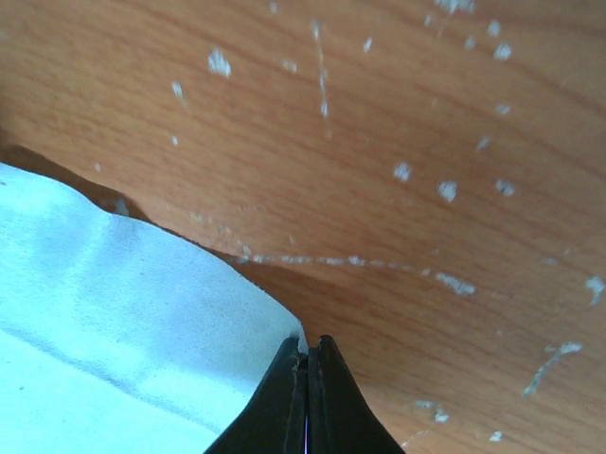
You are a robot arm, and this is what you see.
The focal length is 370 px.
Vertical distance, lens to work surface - 9 centimetres.
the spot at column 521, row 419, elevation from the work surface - 0 centimetres.
